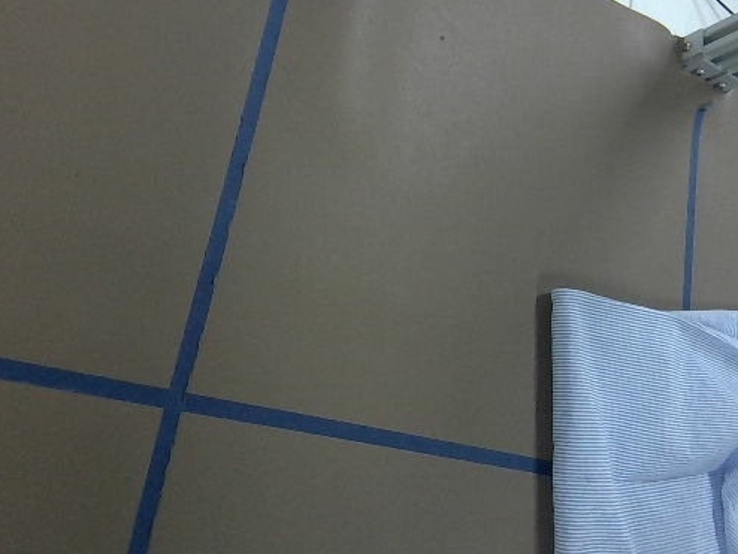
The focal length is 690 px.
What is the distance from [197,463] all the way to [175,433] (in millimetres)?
20

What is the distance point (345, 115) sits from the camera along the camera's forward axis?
0.45 metres

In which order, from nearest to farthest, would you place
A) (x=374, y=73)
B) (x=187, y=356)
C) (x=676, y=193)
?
(x=187, y=356) < (x=374, y=73) < (x=676, y=193)

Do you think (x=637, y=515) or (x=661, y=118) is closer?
(x=637, y=515)

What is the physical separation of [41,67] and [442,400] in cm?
30.5

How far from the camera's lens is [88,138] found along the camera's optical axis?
1.245ft

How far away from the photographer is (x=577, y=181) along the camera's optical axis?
54.0 centimetres

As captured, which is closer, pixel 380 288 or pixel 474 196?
pixel 380 288

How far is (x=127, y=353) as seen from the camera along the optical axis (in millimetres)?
374

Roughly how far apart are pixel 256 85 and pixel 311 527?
0.867 feet

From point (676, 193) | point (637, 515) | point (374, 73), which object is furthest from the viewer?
point (676, 193)

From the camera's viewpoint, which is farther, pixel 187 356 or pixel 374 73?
pixel 374 73

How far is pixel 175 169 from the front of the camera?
39.8 centimetres

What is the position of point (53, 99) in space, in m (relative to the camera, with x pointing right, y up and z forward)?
(-0.166, 0.094, 0.374)

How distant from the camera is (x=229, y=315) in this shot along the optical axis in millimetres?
401

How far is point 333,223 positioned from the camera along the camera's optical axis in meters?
0.44

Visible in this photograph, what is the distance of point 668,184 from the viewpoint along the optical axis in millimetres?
589

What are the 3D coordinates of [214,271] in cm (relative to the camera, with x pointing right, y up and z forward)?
(-8.7, 0.4, 40.1)

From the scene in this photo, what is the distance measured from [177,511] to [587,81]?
44.1cm

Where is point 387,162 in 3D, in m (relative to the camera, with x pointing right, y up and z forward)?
(0.013, 0.077, 0.463)

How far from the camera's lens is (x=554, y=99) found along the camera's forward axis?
1.774 ft

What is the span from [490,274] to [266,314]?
167 millimetres

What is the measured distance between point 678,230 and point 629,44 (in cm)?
17.0
